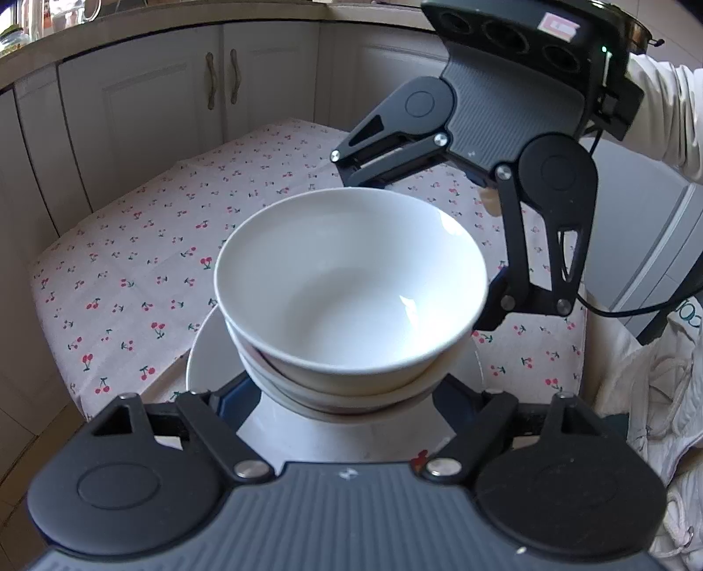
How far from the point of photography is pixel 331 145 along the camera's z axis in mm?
515

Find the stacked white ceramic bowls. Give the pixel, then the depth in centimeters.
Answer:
[352, 286], 16.7 centimeters

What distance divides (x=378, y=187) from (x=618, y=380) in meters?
0.371

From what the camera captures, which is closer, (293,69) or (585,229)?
(585,229)

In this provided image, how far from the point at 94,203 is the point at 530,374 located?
75.4cm

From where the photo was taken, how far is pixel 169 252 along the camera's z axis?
30.8 cm

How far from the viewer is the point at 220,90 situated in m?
0.624

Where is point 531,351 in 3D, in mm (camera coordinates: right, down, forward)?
(165, 51, 256)

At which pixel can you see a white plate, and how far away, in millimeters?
[207,352], 195 millimeters

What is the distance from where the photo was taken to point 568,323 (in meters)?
0.280

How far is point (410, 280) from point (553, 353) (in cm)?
19.4

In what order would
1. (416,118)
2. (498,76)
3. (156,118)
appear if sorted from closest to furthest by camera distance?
(498,76) → (416,118) → (156,118)

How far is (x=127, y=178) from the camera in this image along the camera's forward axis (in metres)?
0.541

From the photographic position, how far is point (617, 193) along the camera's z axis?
619 millimetres

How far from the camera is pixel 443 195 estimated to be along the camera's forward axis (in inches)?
16.76

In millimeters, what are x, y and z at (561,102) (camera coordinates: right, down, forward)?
(104, -94, 113)

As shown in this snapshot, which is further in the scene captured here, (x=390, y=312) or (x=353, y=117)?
(x=353, y=117)

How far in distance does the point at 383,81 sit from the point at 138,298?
0.866m

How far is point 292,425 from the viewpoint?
19.1cm
